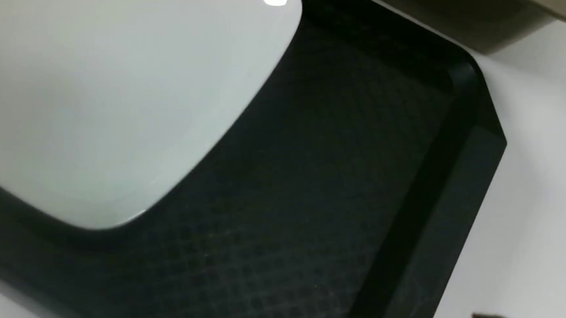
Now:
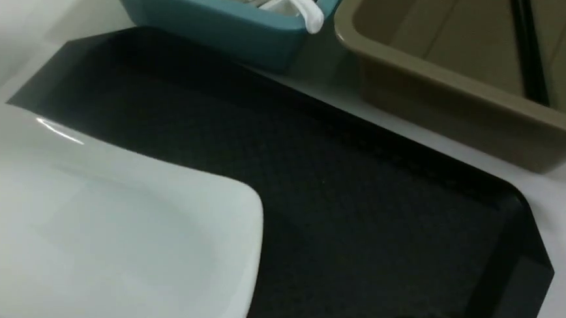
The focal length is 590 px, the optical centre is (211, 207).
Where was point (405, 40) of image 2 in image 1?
out of view
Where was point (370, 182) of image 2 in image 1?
[318, 44]
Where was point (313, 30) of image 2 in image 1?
out of view
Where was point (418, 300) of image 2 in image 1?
[364, 173]
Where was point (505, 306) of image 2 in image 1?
[456, 178]
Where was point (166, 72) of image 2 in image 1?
out of view
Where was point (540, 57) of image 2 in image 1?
out of view
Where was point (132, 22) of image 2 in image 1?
out of view
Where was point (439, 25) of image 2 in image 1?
out of view
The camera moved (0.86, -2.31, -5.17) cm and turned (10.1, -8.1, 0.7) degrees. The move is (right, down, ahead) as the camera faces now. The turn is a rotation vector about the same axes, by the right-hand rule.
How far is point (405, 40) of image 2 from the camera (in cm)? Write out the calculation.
In image 1: out of view, so can't triangulate
Depth ≈ 55.5 cm
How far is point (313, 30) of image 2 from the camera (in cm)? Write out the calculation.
In image 1: out of view, so can't triangulate
Depth ≈ 45.3 cm
